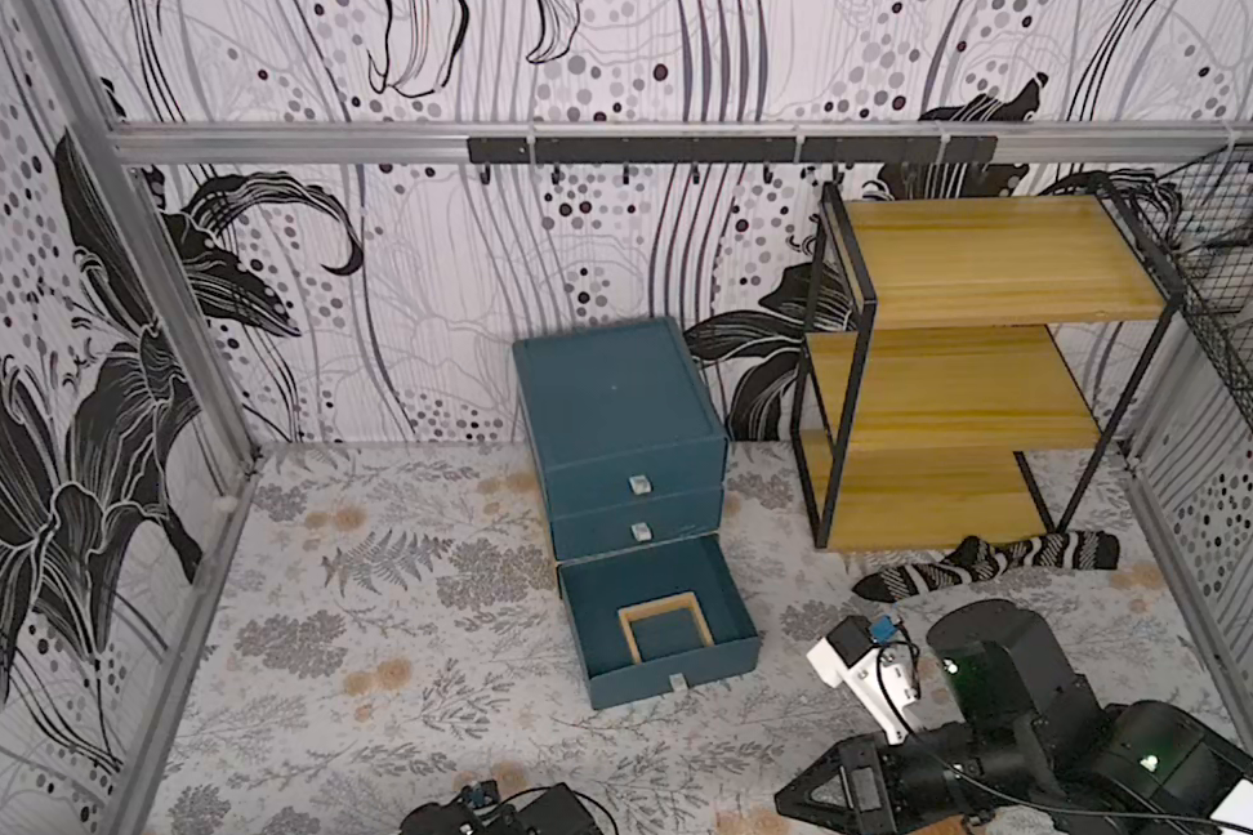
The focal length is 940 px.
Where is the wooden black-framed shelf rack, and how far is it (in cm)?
(933, 347), 113.6 cm
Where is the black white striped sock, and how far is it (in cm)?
(972, 561), 109.4 cm
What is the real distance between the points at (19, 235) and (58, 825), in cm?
55.0
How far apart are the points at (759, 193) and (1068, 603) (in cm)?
57.6
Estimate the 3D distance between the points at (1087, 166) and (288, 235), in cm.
85.9
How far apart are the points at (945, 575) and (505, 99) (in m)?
0.690
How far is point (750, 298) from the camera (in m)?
1.113
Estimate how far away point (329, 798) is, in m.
0.936
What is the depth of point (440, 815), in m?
0.610
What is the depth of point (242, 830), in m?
0.915
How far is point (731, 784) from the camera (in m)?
0.941
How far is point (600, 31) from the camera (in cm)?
87.5
